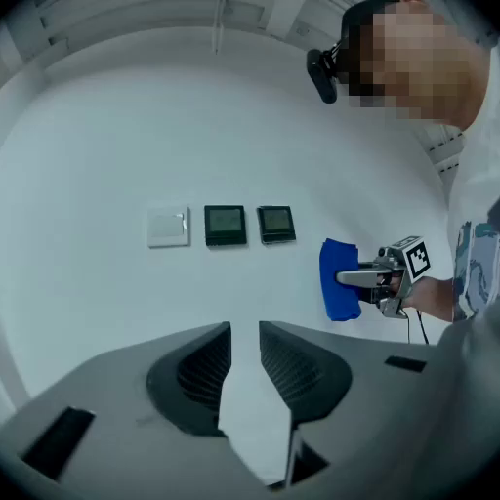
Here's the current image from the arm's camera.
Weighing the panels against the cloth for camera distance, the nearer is the cloth.
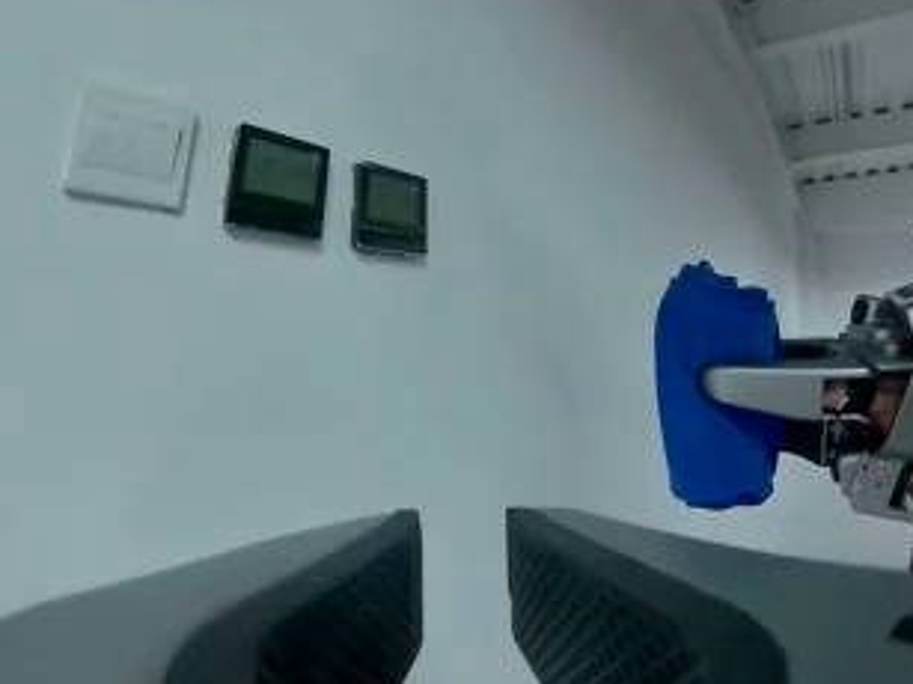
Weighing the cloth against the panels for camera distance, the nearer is the cloth.
